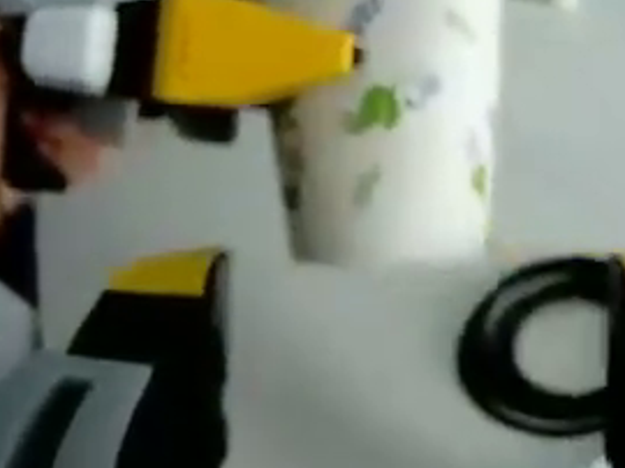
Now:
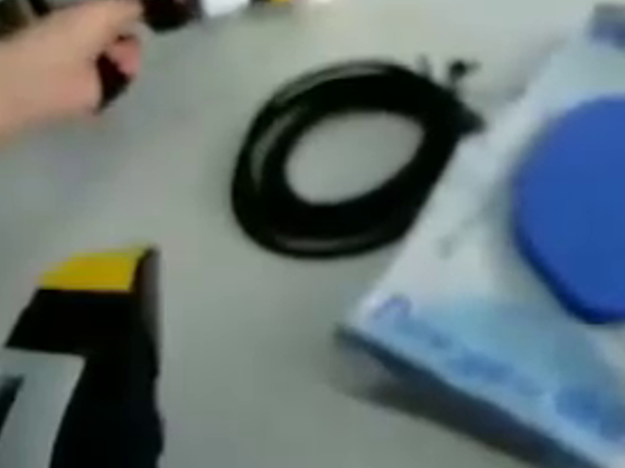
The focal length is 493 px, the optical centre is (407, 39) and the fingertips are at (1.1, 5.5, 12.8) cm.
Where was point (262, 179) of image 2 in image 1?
[491, 348]
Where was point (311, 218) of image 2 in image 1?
[530, 398]
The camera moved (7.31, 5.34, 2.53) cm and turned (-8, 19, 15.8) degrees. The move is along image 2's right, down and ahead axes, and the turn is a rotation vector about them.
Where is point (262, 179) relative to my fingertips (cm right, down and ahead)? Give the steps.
Same point in image 1: (491, 348)
Lens distortion: too large to triangulate
Depth ~ 21.0 cm
Right of the camera ~ -6.6 cm
Down from the camera ~ 6.3 cm
Offset = (right, down, depth) - fingertips = (-6.6, 6.3, 21.0) - (1.1, 5.5, 12.8) = (-7.7, 0.8, 8.2) cm
Would the fingertips close on that exact spot? no
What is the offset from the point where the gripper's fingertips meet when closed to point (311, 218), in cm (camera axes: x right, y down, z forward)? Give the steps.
Same point in image 1: (530, 398)
Lens distortion: too large to triangulate
Depth ~ 18.7 cm
Right of the camera ~ -3.9 cm
Down from the camera ~ 7.3 cm
Offset = (right, down, depth) - fingertips = (-3.9, 7.3, 18.7) - (1.1, 5.5, 12.8) = (-5.0, 1.8, 5.9) cm
Would the fingertips close on that exact spot? no
